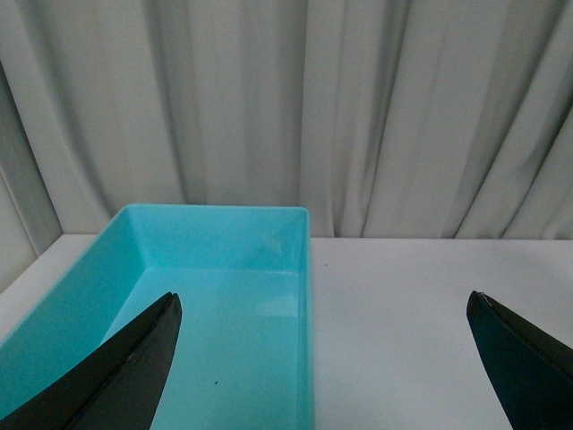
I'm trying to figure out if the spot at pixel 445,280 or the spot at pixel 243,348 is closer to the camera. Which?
spot at pixel 243,348
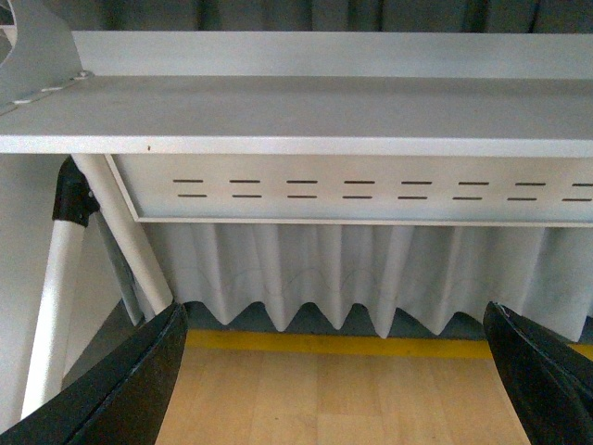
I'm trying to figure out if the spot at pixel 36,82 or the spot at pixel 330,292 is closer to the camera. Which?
spot at pixel 36,82
